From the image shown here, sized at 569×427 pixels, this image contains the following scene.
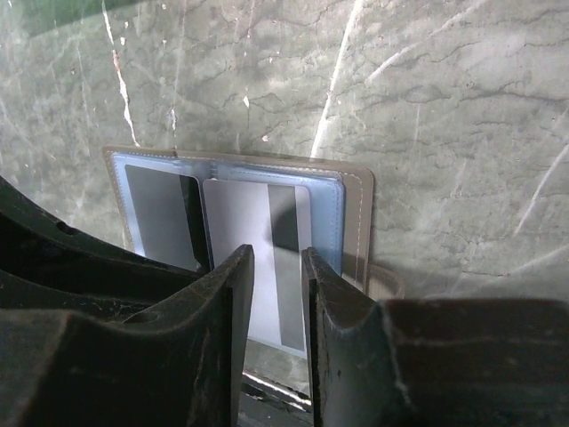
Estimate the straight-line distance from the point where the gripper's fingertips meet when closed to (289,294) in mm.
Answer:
29

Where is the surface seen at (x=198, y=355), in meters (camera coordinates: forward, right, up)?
(0.062, -0.017, -0.026)

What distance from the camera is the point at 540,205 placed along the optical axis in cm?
10.8

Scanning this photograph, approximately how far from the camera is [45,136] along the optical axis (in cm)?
25.1

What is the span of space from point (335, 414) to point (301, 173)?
96 mm

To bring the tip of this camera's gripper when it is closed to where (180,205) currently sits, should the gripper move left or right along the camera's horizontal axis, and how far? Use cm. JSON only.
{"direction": "left", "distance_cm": 5.4}

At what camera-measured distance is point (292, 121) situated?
5.61 inches

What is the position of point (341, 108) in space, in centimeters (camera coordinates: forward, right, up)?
(13.0, 1.9, 3.8)

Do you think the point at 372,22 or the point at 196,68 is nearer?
the point at 372,22

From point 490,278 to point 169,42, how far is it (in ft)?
0.55

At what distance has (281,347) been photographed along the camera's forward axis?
189 millimetres

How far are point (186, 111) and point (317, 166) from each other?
75 mm

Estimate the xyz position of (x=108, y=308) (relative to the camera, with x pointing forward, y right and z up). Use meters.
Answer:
(0.133, -0.070, -0.037)

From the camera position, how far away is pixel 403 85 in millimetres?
116

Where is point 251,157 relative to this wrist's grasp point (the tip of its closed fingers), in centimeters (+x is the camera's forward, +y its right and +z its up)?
(1.1, -1.5, 4.1)

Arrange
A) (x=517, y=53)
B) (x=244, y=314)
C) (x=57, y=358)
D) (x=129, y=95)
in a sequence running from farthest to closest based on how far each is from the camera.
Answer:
(x=129, y=95) → (x=244, y=314) → (x=517, y=53) → (x=57, y=358)

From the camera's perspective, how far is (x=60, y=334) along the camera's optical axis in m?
0.03

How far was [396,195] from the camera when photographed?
131 millimetres

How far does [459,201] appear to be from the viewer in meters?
0.12

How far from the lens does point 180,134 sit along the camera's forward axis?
0.587ft

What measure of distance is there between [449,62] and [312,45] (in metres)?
0.05

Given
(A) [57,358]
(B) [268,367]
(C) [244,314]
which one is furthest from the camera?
(B) [268,367]

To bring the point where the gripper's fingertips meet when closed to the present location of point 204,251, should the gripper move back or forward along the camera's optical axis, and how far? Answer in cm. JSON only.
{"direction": "forward", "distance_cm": 3.7}

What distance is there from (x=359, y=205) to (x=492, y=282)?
0.179 ft

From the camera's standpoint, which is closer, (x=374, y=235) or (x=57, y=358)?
(x=57, y=358)

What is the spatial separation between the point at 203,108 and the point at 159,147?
4.2 cm
